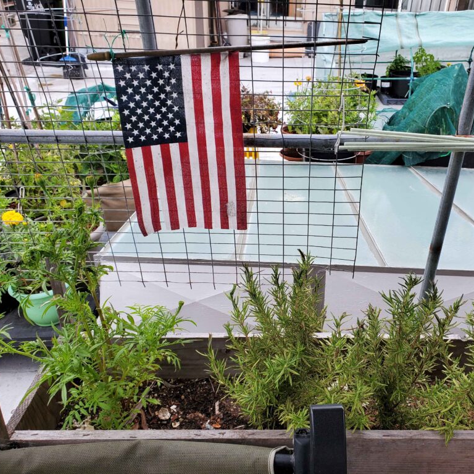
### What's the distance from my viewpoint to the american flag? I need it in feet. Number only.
4.5

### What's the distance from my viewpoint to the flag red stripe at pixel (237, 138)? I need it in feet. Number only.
4.5

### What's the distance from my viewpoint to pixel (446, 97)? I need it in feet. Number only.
8.5

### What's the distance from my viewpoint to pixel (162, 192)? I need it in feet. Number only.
4.7

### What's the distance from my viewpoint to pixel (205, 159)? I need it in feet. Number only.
4.6

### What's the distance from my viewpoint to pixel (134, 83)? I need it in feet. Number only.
4.3

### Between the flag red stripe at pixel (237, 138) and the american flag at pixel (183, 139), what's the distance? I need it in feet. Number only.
0.4

